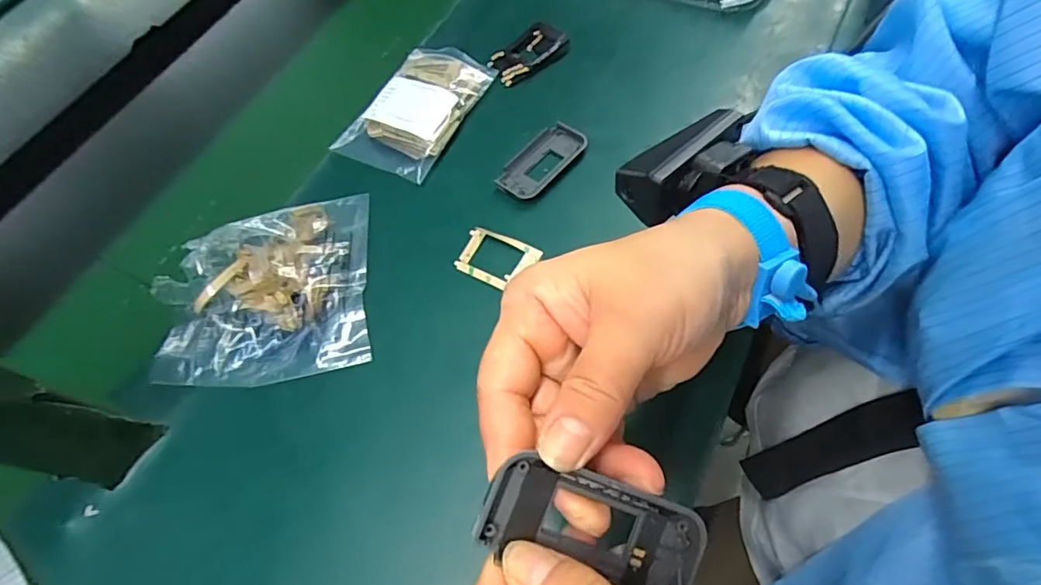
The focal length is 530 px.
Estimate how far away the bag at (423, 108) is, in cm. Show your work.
Edges: (457, 49), (374, 167)
Physical size ≈ 12.2 cm
Size in pixels = √((457 - 374)² + (167 - 49)²) = 144 px
Depth = focal length × physical size / size in pixels = 530 × 12.2 / 144 = 44.9 cm
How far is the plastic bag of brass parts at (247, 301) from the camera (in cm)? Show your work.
Edges: (150, 289), (365, 289)
Physical size ≈ 14.9 cm
Size in pixels = 365 - 150 = 215 px
Depth = focal length × physical size / size in pixels = 530 × 14.9 / 215 = 36.7 cm
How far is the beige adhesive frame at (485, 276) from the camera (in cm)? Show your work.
Edges: (469, 231), (536, 263)
Physical size ≈ 5.2 cm
Size in pixels = √((536 - 469)² + (263 - 231)²) = 74 px
Depth = focal length × physical size / size in pixels = 530 × 5.2 / 74 = 37.2 cm
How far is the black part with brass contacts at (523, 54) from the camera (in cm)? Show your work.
Edges: (500, 82), (566, 35)
Physical size ≈ 7.3 cm
Size in pixels = √((566 - 500)² + (82 - 35)²) = 81 px
Depth = focal length × physical size / size in pixels = 530 × 7.3 / 81 = 47.8 cm
